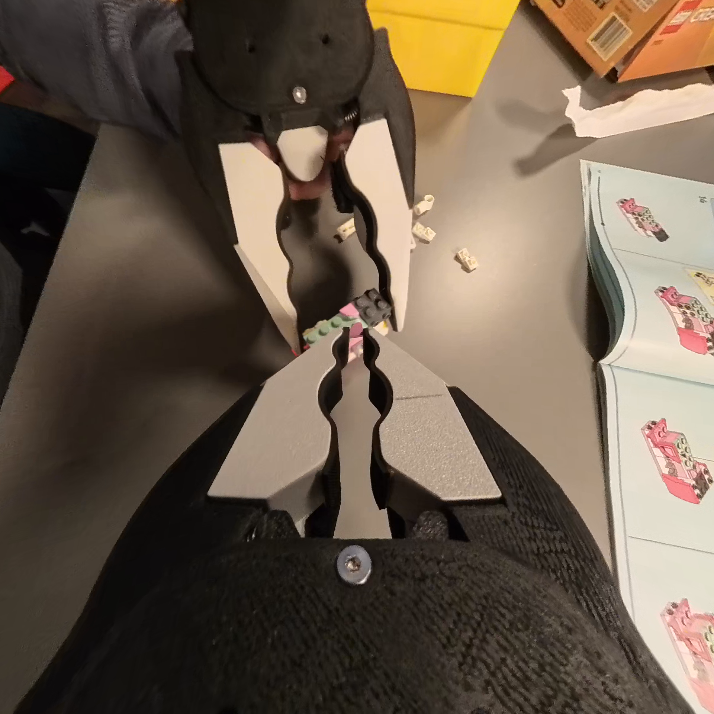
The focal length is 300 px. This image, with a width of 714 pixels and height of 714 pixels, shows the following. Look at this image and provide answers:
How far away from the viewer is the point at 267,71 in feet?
0.400

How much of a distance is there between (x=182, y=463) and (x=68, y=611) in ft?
0.501

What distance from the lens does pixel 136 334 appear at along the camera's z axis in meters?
0.189

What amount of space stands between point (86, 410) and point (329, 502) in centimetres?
14.9

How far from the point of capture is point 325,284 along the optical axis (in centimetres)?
20.8

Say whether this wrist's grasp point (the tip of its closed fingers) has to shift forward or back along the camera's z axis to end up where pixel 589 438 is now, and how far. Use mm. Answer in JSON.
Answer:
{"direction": "forward", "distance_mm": 31}

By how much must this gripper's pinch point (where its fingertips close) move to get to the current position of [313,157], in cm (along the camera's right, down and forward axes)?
(-2.3, -9.3, 0.6)

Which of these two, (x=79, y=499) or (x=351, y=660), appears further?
(x=79, y=499)

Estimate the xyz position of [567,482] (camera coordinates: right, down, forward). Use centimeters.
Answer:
(12.3, 7.3, 17.5)

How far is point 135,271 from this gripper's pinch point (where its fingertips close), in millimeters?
164

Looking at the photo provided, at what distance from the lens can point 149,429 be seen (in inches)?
6.74

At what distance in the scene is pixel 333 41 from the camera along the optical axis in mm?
123

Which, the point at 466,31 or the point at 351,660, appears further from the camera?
the point at 466,31

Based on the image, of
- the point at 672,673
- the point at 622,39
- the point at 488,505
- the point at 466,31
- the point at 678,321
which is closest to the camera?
the point at 488,505

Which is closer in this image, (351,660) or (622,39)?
(351,660)

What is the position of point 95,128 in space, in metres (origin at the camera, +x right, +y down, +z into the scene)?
(-0.830, -0.726, 0.952)

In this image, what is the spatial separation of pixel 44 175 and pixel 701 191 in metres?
0.622

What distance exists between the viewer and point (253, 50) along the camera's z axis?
0.122 m

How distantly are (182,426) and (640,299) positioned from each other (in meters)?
0.292

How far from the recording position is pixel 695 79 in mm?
311

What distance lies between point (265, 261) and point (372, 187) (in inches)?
2.49

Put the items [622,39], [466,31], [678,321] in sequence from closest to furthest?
[678,321]
[466,31]
[622,39]

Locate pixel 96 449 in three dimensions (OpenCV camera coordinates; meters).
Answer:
(-0.145, 0.052, 0.166)

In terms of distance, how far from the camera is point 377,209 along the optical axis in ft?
0.487

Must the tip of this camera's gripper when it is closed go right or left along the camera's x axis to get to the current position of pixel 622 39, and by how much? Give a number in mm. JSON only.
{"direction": "right", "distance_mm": 238}

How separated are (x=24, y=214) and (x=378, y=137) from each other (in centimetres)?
43.2

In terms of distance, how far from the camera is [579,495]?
17.3 centimetres
